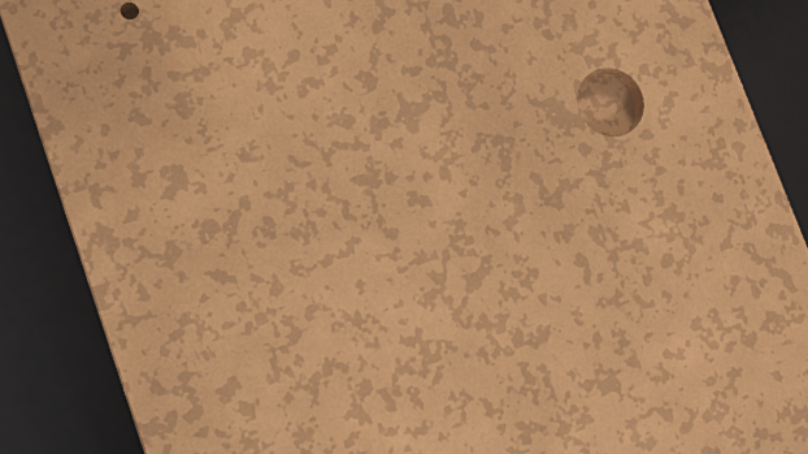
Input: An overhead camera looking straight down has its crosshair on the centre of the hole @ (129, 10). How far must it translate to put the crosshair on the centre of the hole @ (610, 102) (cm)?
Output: About 12 centimetres
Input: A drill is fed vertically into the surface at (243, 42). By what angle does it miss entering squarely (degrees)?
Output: About 0°
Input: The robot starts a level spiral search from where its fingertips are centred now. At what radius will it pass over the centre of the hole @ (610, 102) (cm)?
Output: About 11 centimetres
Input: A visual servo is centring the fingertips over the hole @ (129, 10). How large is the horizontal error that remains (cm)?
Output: About 12 centimetres
